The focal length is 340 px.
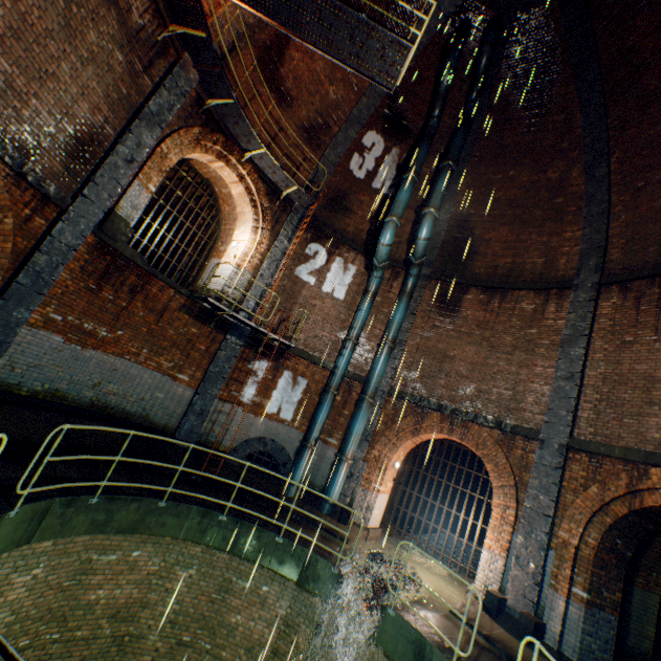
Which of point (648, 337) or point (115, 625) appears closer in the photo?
point (115, 625)

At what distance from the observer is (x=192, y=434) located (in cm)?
1059

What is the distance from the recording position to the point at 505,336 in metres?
11.4

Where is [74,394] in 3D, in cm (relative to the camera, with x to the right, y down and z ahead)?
(-654, 163, 856)

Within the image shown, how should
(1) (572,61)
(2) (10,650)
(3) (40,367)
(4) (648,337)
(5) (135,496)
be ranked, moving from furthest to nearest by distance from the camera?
1. (1) (572,61)
2. (4) (648,337)
3. (3) (40,367)
4. (5) (135,496)
5. (2) (10,650)

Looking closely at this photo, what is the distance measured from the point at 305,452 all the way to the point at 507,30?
15733 mm

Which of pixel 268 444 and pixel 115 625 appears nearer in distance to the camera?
pixel 115 625

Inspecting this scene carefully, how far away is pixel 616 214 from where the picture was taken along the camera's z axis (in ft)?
34.3

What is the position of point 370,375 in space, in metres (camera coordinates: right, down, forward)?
(1.43, 1.62, 12.08)

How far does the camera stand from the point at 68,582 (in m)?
6.31

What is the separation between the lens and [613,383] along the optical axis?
8663 millimetres

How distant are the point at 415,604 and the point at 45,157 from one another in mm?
12233

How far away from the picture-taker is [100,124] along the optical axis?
7366mm

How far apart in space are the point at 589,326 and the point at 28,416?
14.5 metres

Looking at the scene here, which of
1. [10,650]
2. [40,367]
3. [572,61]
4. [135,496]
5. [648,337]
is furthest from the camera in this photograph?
[572,61]

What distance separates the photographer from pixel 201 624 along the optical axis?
301 inches

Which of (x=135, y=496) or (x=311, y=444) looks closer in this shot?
(x=135, y=496)

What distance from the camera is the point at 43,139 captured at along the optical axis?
21.2 ft

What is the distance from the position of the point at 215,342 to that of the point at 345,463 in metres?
5.92

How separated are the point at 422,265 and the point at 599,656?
1163 centimetres

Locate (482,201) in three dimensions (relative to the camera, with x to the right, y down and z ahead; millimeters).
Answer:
(6080, -5166, 13427)

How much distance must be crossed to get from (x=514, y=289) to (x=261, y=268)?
909 centimetres

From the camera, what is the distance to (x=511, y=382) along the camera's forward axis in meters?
10.7
